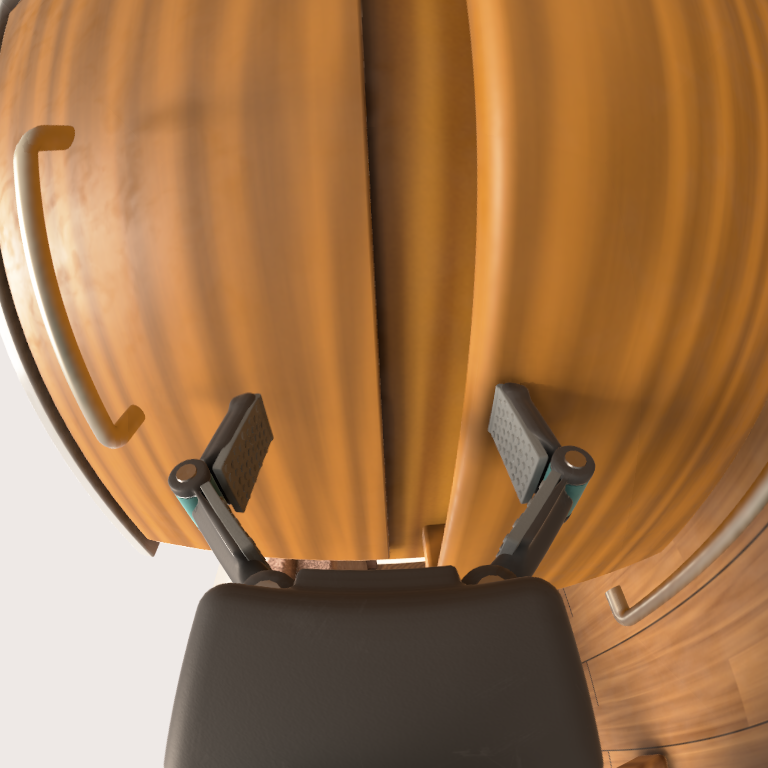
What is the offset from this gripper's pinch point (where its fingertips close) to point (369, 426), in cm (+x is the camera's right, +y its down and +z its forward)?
(-0.9, 2.1, 11.0)

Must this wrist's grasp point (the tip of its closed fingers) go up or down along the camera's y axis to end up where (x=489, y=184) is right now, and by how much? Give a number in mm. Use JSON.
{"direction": "up", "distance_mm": 79}

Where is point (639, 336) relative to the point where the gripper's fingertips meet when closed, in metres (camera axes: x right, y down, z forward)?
(0.120, -0.033, -0.018)

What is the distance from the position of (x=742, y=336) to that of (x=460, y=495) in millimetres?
215

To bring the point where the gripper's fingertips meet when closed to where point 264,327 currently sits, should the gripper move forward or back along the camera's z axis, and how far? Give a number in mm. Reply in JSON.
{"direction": "forward", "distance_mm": 65}

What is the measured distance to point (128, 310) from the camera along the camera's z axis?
186 mm

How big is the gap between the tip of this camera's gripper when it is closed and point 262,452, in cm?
5.1

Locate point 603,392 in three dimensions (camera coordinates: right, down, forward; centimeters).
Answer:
(10.6, 0.4, 13.4)

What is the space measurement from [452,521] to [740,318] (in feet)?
0.75

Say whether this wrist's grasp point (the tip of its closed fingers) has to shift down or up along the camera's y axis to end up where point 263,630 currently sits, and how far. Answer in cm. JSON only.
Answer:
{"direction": "down", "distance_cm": 2.9}

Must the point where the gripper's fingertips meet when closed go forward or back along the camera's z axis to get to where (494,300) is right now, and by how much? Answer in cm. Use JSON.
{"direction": "back", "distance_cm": 2.4}

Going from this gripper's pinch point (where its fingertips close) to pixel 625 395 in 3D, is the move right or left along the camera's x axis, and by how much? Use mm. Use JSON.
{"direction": "right", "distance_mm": 125}

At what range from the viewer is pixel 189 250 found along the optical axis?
0.17 meters

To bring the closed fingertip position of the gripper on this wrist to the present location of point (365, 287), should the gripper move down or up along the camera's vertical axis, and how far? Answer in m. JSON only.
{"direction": "up", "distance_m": 0.069}

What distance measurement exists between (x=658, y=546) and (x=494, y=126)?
444 mm

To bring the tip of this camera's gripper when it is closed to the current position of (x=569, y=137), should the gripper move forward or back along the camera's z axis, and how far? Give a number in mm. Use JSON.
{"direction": "back", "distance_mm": 59}

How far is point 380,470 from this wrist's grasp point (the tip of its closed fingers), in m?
0.15

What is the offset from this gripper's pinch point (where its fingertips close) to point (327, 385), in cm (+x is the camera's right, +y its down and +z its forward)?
(-3.7, -1.0, 9.0)

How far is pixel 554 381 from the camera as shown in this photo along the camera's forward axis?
0.13m

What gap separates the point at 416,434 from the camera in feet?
0.90
